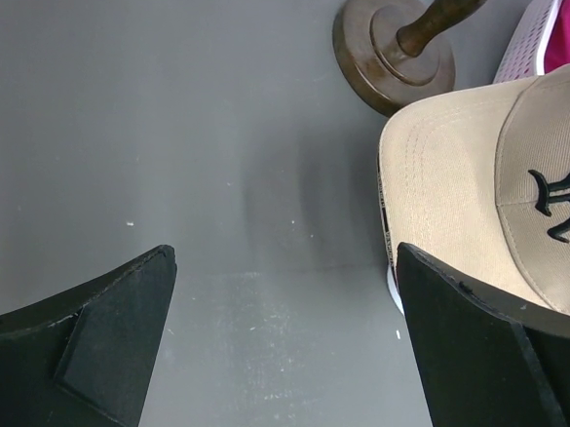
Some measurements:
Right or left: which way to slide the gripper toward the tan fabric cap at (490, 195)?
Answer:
right
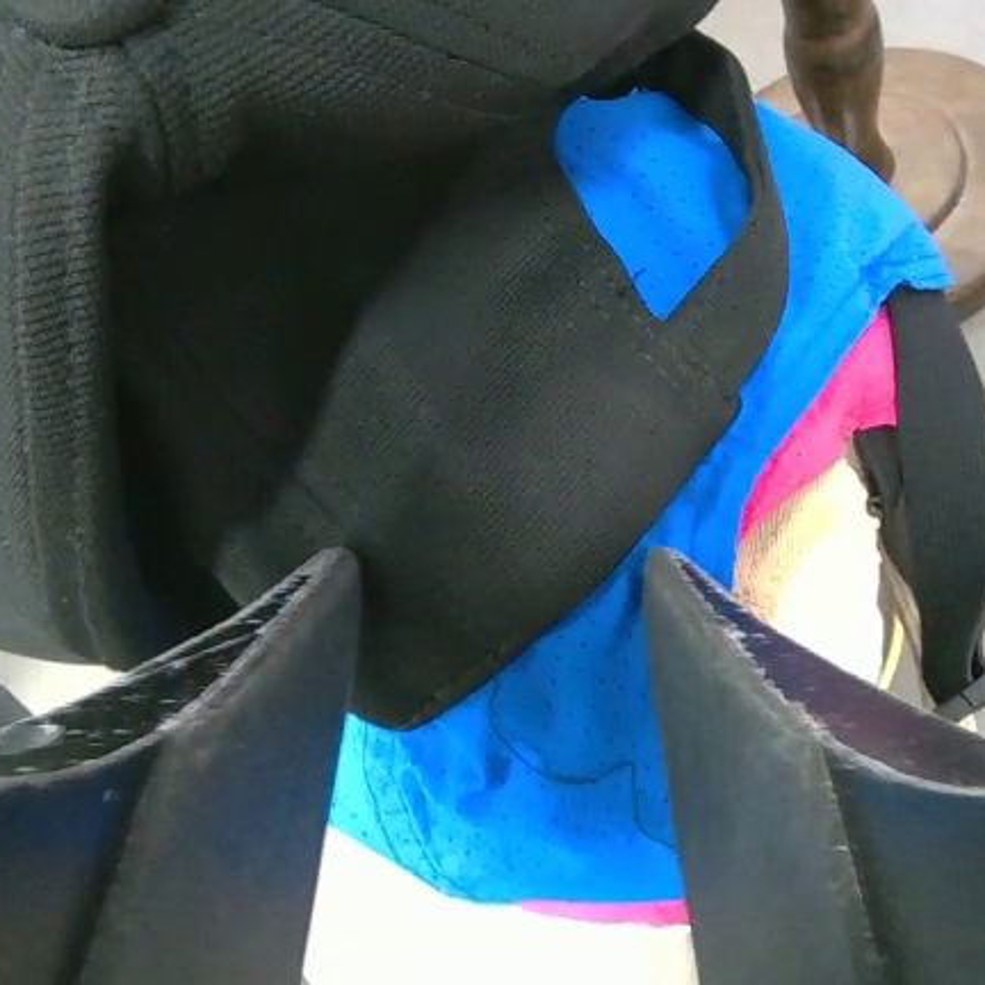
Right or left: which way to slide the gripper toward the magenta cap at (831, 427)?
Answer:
right
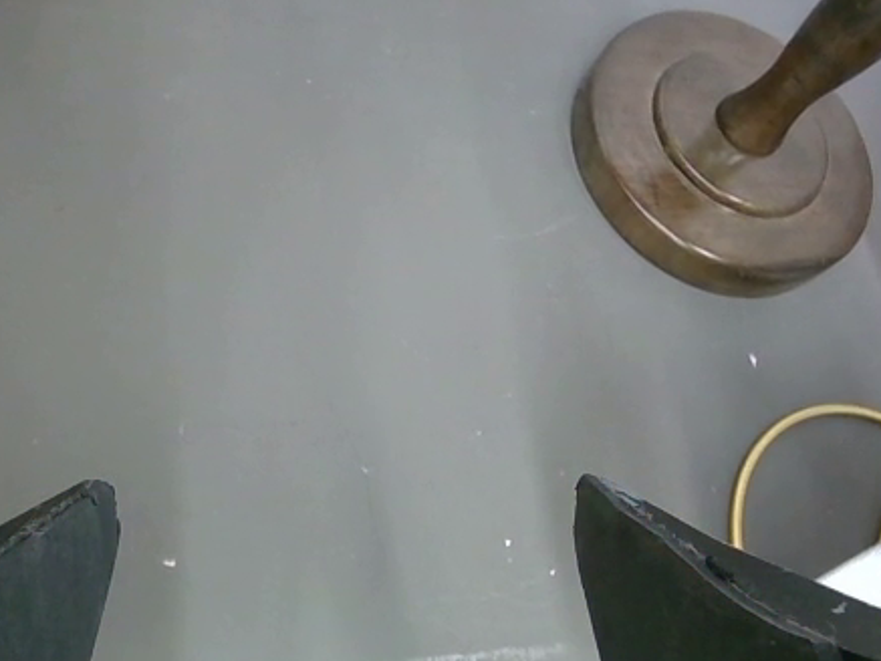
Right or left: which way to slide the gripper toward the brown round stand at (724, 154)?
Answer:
right
